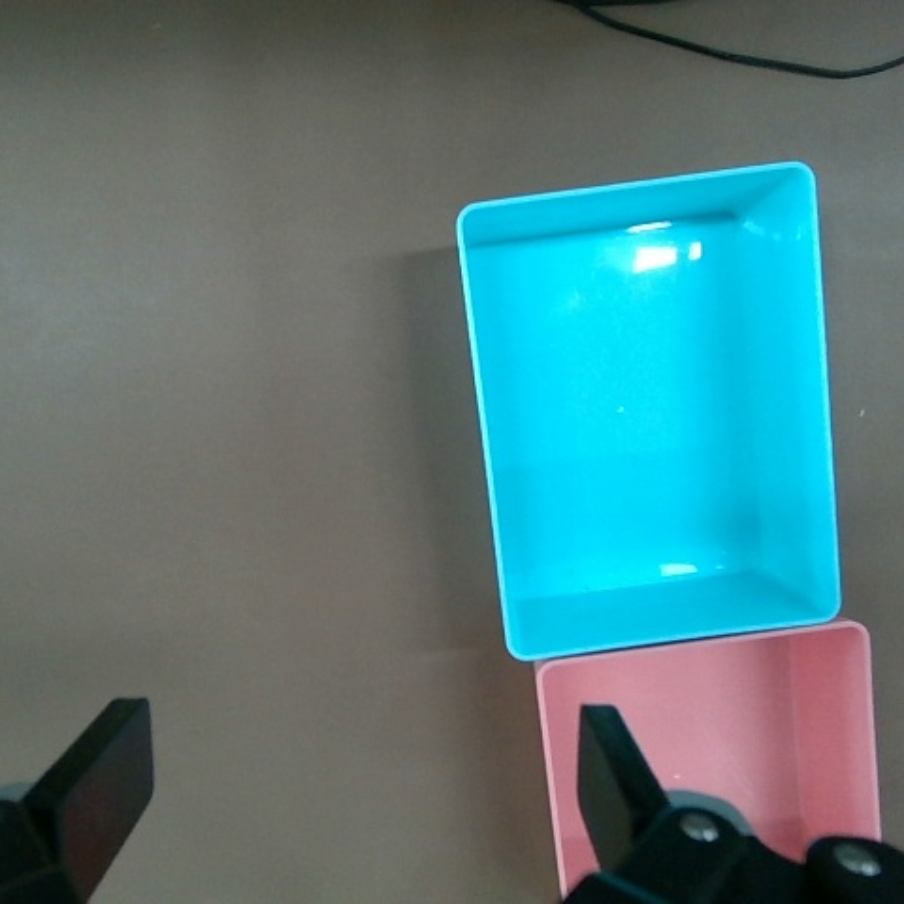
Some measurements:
Does the blue bin seen at 646,315 span less than 0.37 m in width? Answer yes or no. Answer: yes
which way would the blue bin seen at 646,315 have to go, left or right, to be in the middle of the frame horizontally? Answer: left
Which 3D move takes the pink bin seen at 756,720 to the blue bin seen at 646,315, stated as camera left/right, up/down and forward/back distances? Answer: left by 0.105 m, up by 0.338 m and back by 0.036 m
